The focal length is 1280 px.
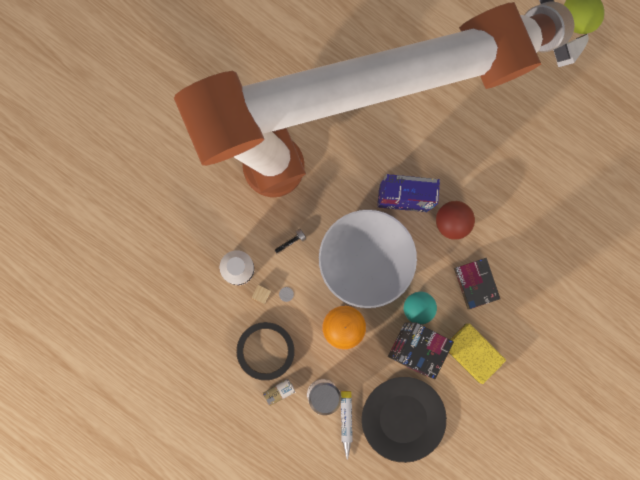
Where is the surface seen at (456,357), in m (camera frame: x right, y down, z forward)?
(0.231, 0.199, 2.178)

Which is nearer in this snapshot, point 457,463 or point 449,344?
point 449,344

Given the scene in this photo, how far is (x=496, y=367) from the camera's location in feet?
7.15

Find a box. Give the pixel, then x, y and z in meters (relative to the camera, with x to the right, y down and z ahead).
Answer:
[408,193], at (0.142, -0.075, 2.063)

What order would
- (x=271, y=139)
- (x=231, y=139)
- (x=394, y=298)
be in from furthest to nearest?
(x=394, y=298)
(x=271, y=139)
(x=231, y=139)

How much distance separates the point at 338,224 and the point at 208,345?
12.01 inches

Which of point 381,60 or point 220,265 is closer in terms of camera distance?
point 381,60

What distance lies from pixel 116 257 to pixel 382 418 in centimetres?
53.3

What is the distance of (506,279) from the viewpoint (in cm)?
222.5

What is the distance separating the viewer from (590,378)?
7.276 ft

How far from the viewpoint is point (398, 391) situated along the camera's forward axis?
7.215 feet

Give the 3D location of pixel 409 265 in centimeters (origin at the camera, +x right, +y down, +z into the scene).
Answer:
(15.2, 4.3, 218.4)

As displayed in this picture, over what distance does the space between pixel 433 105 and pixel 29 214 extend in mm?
724

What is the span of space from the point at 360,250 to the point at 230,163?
27.1 centimetres

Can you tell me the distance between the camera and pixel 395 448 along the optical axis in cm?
219.1

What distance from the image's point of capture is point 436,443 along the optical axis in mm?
2187

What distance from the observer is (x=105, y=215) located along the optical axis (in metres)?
2.21

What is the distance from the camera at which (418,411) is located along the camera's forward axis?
2.20m

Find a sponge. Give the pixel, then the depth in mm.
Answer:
[475, 353], 2178 mm
